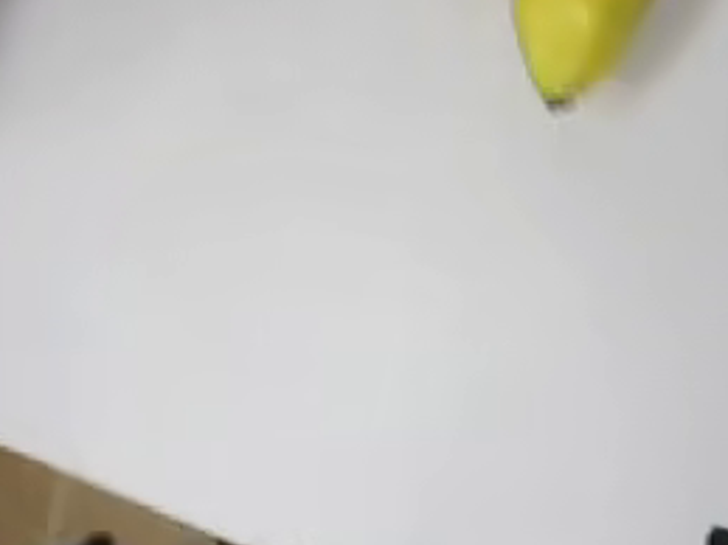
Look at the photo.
The range from the camera to the point at (x=251, y=344) is 38.2 cm.
The estimated depth of the point at (x=60, y=389) from the camera is 41.1 cm.
The point at (x=650, y=521) lies at roughly 33.2 cm from the camera.
The point at (x=74, y=245) appears at a camera distance of 41.0 cm.
